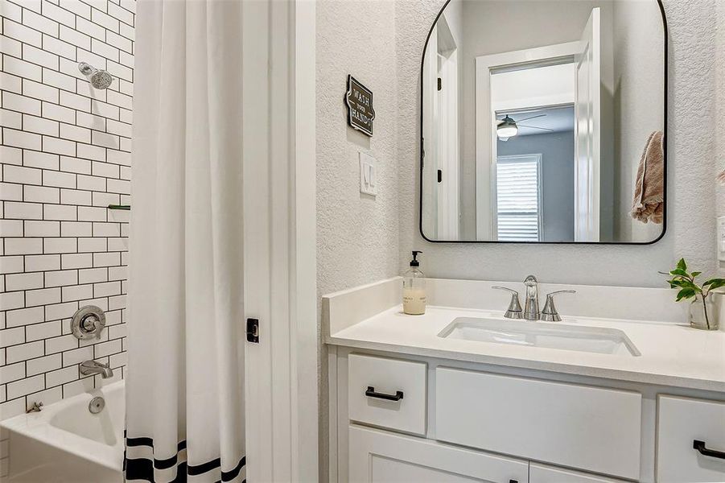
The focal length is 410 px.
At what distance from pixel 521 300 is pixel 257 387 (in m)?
0.93

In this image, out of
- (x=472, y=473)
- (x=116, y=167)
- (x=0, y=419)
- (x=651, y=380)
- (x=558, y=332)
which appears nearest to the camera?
(x=651, y=380)

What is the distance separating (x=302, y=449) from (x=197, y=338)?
0.37 m

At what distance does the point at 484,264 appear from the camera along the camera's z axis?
4.92ft

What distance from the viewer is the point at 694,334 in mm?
1121

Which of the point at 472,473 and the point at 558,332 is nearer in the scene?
the point at 472,473

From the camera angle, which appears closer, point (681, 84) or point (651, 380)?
point (651, 380)

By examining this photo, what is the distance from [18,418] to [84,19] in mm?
1608

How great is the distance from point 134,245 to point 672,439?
1.31 meters

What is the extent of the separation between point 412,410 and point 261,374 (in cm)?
38

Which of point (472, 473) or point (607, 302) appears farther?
point (607, 302)

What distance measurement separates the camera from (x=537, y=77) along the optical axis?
1.42m

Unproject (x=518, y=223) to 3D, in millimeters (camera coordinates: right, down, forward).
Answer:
(555, -64, 1440)

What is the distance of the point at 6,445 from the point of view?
1429 mm

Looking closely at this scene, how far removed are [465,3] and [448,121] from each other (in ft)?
1.48

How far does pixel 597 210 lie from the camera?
1336mm

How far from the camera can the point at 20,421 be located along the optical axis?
1.47m

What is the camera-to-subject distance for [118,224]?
1.86 m

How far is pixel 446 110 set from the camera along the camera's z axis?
60.9 inches

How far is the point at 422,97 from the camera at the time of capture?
1581mm

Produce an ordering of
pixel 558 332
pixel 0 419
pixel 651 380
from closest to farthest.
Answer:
pixel 651 380, pixel 558 332, pixel 0 419

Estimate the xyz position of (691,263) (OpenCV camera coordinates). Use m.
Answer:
(1.01, 0.07, 1.24)

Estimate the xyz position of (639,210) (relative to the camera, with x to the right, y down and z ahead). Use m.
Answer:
(0.88, -0.10, 1.28)
